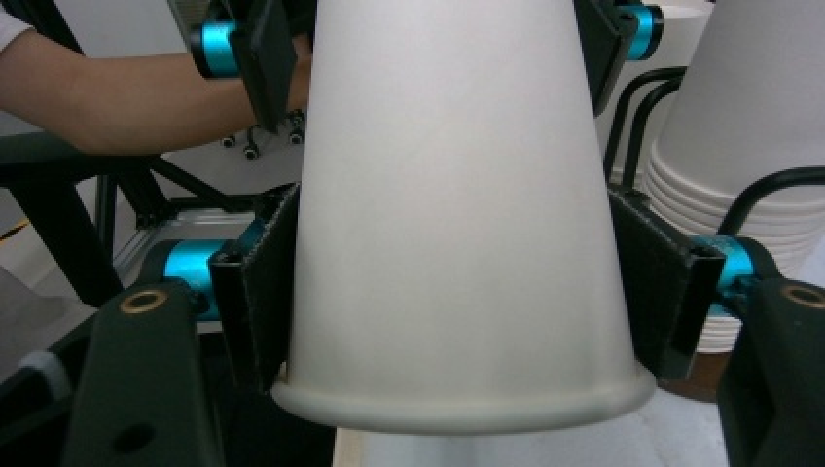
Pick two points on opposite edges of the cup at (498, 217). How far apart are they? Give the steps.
Physical size ≈ 6.1 cm
Opposite edges: (298, 217), (609, 217)
Size in pixels = 609 - 298 = 311 px
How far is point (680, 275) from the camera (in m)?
0.072
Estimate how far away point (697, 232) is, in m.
0.184
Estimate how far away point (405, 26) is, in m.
0.076
